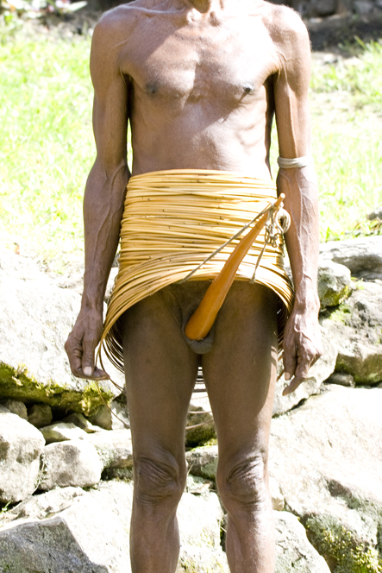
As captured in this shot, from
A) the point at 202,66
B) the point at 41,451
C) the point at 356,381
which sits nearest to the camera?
the point at 202,66

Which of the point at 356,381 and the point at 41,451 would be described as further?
the point at 356,381

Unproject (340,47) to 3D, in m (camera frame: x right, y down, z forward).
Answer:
(1.20, -1.91, 8.67)

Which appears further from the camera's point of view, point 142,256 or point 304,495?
point 304,495

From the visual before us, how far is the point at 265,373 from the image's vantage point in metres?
2.89

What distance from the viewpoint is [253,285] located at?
288 cm

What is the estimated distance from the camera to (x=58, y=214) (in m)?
4.82

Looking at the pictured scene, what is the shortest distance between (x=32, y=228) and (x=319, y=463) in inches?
64.3

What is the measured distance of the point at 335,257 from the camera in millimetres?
4485

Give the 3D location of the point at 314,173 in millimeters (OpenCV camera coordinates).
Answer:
(337, -307, 2962)

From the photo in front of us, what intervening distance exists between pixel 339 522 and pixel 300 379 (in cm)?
103

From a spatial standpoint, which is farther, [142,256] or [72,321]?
[72,321]

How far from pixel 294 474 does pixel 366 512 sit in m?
0.28

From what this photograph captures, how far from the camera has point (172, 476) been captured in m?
2.85

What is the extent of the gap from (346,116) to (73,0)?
3.34 m

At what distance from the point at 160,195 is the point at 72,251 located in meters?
1.77

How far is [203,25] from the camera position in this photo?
9.44 feet

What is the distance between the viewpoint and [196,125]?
284 centimetres

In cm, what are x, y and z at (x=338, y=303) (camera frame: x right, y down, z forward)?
(58, 7, 428)

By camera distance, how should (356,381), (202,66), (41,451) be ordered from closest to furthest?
(202,66) < (41,451) < (356,381)

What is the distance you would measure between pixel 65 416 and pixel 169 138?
1.33 meters

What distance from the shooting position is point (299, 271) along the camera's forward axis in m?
2.95

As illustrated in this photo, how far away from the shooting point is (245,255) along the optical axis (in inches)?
111
